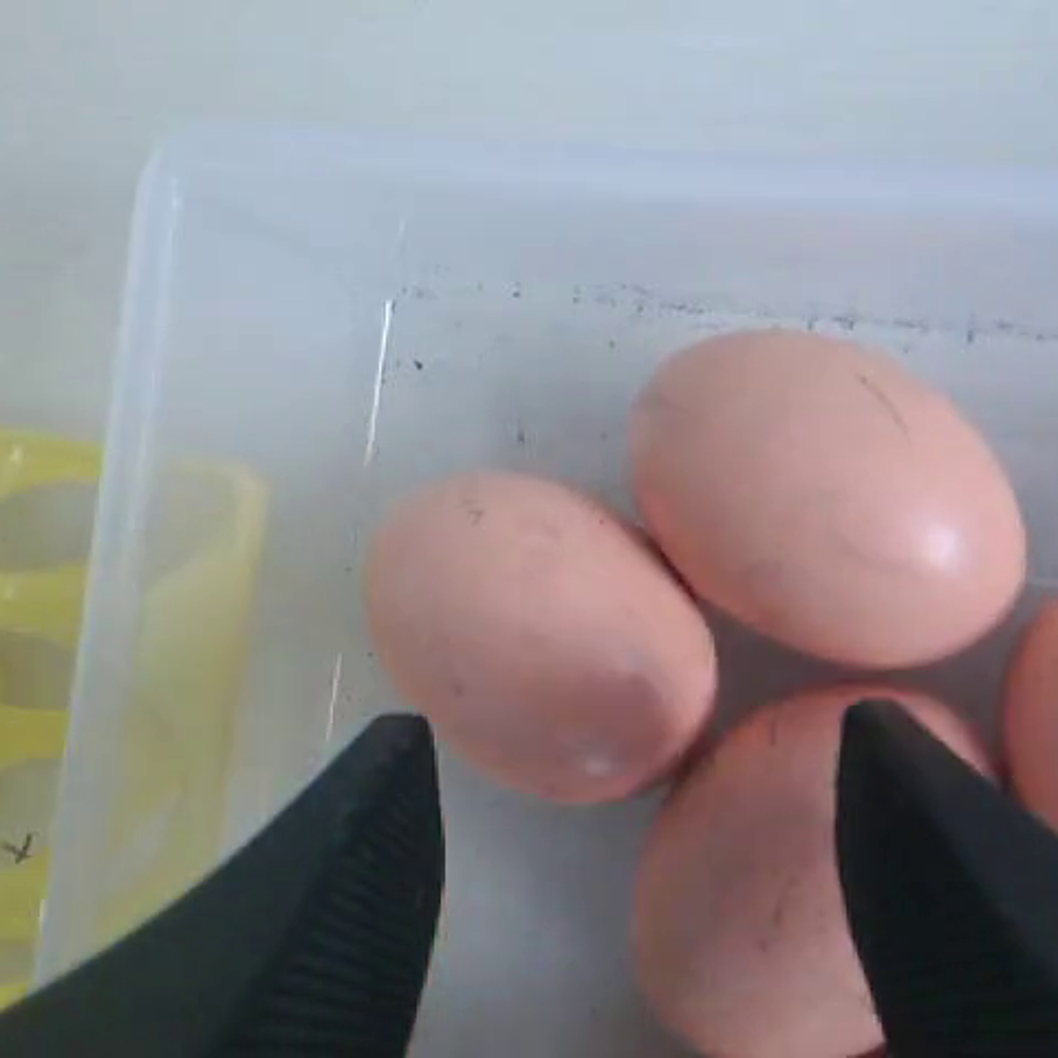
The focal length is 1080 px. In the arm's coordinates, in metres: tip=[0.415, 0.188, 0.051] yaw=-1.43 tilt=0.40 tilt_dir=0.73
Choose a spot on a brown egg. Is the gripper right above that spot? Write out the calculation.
Brown egg: pixel (530, 622)
Spot straight below the gripper: (681, 723)
Error right in the picture ≈ -0.019 m
Error up in the picture ≈ 0.014 m
Picture right, in the arm's axes = (cos(yaw), sin(yaw)) = (cos(-1.43), sin(-1.43)) = (0.140, -0.990)
Picture up, in the arm's axes = (-sin(yaw), cos(yaw)) = (0.990, 0.140)
Move = error right * picture right + error up * picture up = -0.019 * (0.140, -0.990) + 0.014 * (0.990, 0.140) = (0.011, 0.021) m
New position = tip + move = (0.415, 0.188) + (0.011, 0.021) = (0.426, 0.209) m
Distance to move = sqrt(0.011^2 + 0.021^2) = 0.024 m
Lined up (within 0.02 m)? 0.024 >= 0.02, so no
